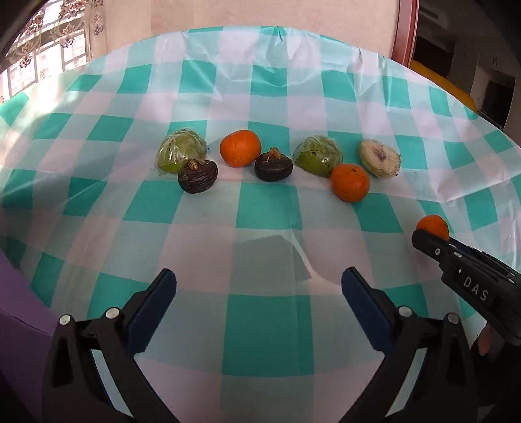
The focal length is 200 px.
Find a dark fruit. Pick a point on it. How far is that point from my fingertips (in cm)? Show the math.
Where the fingertips would meet: pixel (259, 266), depth: about 13.1 cm
Dark fruit: pixel (198, 175), depth: about 17.8 cm
Ahead = object depth - fingertip depth = 17.8 - 13.1 = 4.7 cm
Right of the fingertips: about -5.7 cm
Down from the fingertips: about -7.0 cm
Total distance = sqrt(ahead^2 + right^2 + down^2) = sqrt(4.7^2 + (-5.7)^2 + (-7.0)^2) = 10.2 cm
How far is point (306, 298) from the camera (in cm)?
12.7
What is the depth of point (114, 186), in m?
0.191
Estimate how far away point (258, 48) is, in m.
0.227
